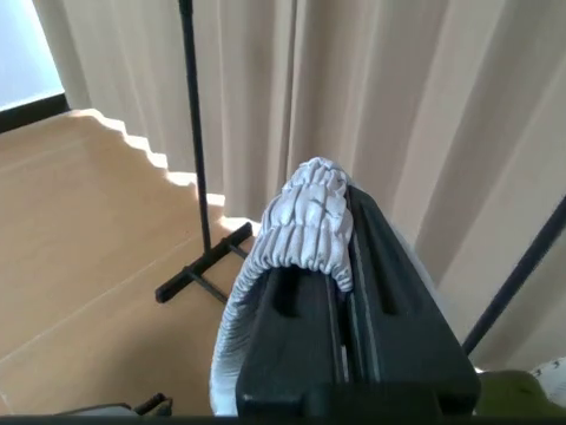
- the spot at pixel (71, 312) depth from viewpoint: 107 centimeters
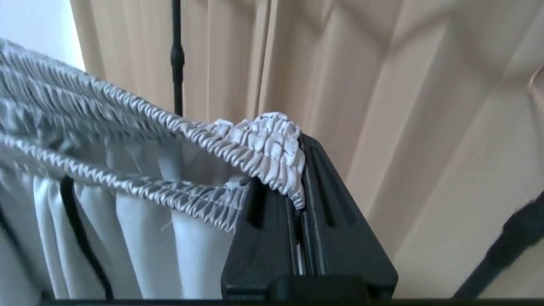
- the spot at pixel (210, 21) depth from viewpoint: 69 centimeters
